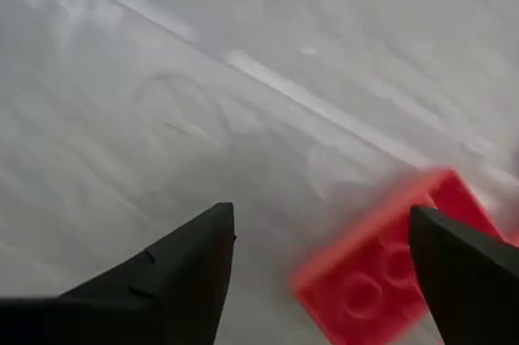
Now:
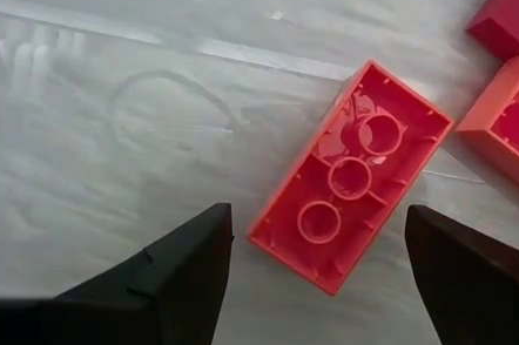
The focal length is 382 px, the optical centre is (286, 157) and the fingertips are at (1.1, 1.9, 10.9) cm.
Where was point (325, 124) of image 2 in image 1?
[391, 210]
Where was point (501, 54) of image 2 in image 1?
out of view
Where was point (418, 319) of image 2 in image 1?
out of view
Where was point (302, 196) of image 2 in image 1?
[352, 268]
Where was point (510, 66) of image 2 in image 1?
out of view
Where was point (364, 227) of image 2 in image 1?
[401, 315]
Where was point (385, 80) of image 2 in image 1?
[460, 190]
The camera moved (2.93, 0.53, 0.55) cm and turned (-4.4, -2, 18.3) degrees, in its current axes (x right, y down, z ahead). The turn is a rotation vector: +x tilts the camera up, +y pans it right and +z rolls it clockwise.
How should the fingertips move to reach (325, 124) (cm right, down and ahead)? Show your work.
Match in image 1: (391, 210)
Lens distortion: small
Without the rotation = (391, 210) rotated by (4.4, 2, -18.3) degrees = (412, 143)
Parallax in x = 412 - 325 = 87 px
Pixels from centre = 412 - 286 = 126 px
Depth = (focal length * move right - pixels from centre * move ahead) / parallax = (382 * 2.93 - 126 * 0.55) / 87 = (1119.26 - 69.3) / 87 = 1049.96 / 87 = 12.1 cm
Right of the camera = (x - centre x) * depth / focal length = (325 - 286) * 12.1 / 382 = 1.2 cm
Down from the camera = (y - centre y) * depth / focal length = (124 - 157) * 12.1 / 382 = -1.0 cm
Offset = (right, down, depth) - fingertips = (1.2, -1.0, 12.1) - (1.1, 1.9, 10.9) = (0.1, -2.9, 1.2) cm
If I closed now, would that point be between the fingertips? no
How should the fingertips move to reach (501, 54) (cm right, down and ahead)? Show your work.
Match in image 1: out of view, so can't triangulate
Depth: about 13.4 cm
Right of the camera = (x - centre x) * depth / focal length = (501 - 286) * 13.4 / 382 = 7.5 cm
Down from the camera = (y - centre y) * depth / focal length = (54 - 157) * 13.4 / 382 = -3.6 cm
Offset = (right, down, depth) - fingertips = (7.5, -3.6, 13.4) - (1.1, 1.9, 10.9) = (6.4, -5.5, 2.5) cm
If I closed now, would that point be between the fingertips? no
